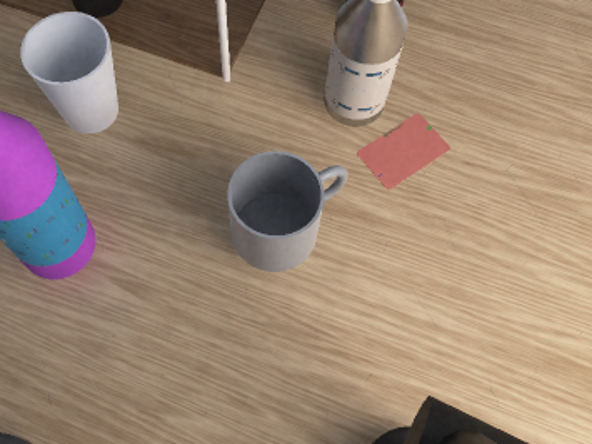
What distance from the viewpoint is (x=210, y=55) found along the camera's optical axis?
772 millimetres

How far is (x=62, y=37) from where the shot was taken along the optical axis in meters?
0.682

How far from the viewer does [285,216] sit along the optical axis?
2.320 ft

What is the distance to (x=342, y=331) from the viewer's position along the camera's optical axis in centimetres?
66.9

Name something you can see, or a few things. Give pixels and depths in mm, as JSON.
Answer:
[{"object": "bottle", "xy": [366, 50], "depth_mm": 632}, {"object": "mug", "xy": [279, 209], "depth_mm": 709}, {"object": "cup", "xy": [69, 59], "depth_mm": 709}]

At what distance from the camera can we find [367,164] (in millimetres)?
737

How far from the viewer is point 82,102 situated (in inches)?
26.28

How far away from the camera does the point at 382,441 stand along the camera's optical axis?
0.600 m

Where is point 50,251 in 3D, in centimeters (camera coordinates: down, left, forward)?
(2.6, 21.9, 61.0)

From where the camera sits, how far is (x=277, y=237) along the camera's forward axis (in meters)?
0.605
